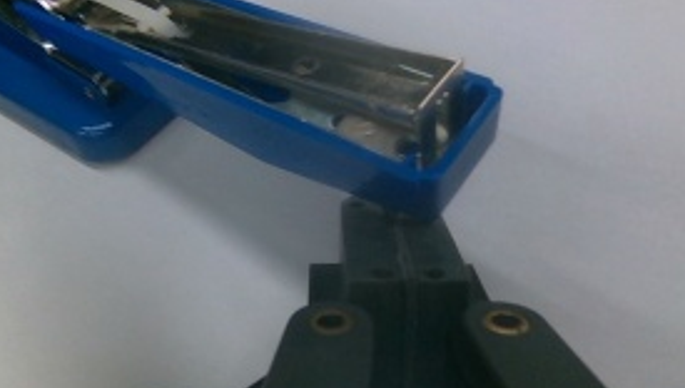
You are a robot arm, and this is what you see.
<question>What's the distance between the point at 23,135 and the point at 384,38 (m)? A rough figure will do.</question>
<answer>Somewhere around 0.11 m.</answer>
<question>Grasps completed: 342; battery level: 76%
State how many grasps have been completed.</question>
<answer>342 grasps</answer>
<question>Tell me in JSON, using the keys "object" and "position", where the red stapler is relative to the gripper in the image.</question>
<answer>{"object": "the stapler is blue, not red", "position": "above the gripper in the image, extending to the upper left"}</answer>
<question>Which object, the point at 340,324 or the point at 80,327, has more distance to the camera?</question>
<answer>The point at 80,327 sits farther back.</answer>
<question>Determine the distance from the point at 317,207 to the spot at 307,110. I need it in m. A rough figure will do.</question>
<answer>The distance is about 0.03 m.</answer>
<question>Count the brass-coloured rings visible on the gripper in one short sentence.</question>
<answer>There are two brass-coloured rings on the gripper.</answer>
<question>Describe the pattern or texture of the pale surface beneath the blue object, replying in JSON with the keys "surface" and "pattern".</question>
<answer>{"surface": "pale surface", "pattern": "plain and smooth, with soft shadows"}</answer>
